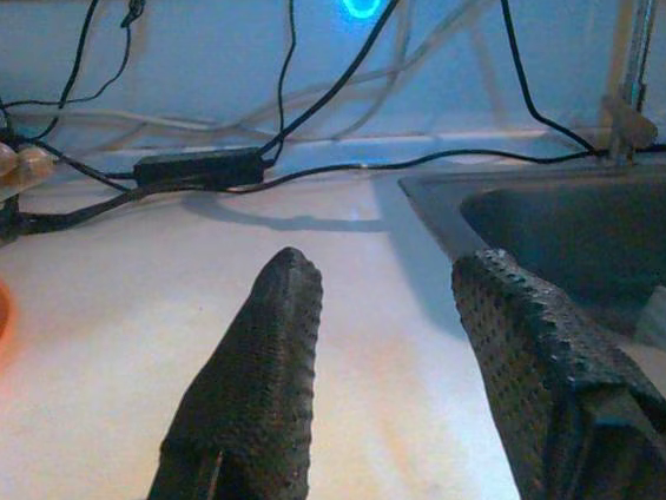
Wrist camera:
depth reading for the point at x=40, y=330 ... 9.5in
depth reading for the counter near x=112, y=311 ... 10.0in
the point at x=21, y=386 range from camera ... 7.8in
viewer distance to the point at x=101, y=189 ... 19.7in
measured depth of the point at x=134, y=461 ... 6.2in
